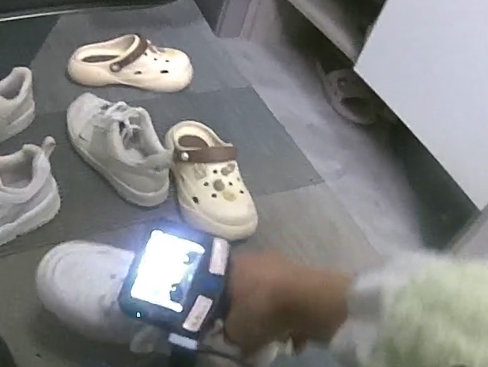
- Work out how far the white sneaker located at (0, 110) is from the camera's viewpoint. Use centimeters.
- approx. 72.2 cm
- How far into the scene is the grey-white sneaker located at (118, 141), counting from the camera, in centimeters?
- approx. 75.0 cm
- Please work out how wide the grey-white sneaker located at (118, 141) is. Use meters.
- approx. 0.121 m
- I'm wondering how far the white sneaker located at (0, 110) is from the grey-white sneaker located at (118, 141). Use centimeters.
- approx. 22.1 cm
